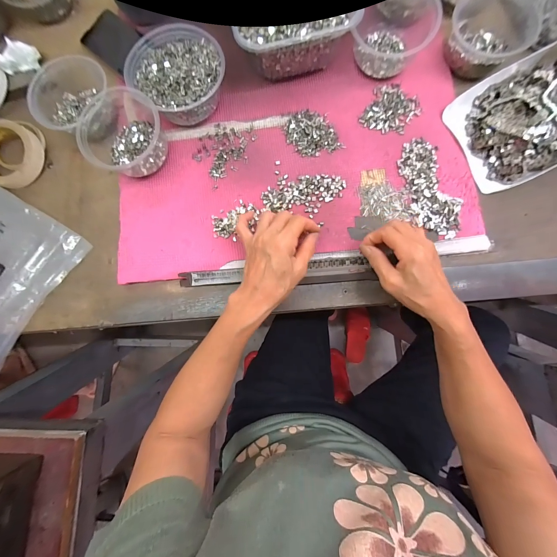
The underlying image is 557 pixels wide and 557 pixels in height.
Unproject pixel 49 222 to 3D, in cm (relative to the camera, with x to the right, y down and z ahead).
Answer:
(-35.0, -8.6, 39.3)

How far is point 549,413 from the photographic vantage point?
0.436 meters

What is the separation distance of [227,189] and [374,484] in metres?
0.410

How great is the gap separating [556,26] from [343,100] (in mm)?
324

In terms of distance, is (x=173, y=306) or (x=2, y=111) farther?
(x=2, y=111)

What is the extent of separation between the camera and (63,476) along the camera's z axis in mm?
385

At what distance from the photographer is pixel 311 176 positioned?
0.381 m

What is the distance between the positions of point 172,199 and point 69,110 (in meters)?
0.207

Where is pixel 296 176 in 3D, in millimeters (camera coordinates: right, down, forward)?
(27, -153, 385)

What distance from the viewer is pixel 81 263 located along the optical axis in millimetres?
389

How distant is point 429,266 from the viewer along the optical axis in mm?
280

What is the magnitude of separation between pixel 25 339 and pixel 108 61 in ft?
3.553

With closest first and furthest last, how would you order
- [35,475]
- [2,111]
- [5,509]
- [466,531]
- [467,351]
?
[466,531] → [467,351] → [5,509] → [35,475] → [2,111]

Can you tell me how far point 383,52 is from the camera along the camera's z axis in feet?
1.288

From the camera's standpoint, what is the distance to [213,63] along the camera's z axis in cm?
35.4

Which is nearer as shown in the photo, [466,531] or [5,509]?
[466,531]

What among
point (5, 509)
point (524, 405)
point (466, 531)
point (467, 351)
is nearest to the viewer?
point (466, 531)

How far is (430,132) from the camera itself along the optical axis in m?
0.385

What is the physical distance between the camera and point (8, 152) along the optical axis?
1.412ft

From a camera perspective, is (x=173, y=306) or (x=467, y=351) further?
(x=173, y=306)

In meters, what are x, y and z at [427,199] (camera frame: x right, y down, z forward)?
(0.212, -0.112, 0.365)

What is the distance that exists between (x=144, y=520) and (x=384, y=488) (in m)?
0.224

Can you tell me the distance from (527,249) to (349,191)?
0.262 metres
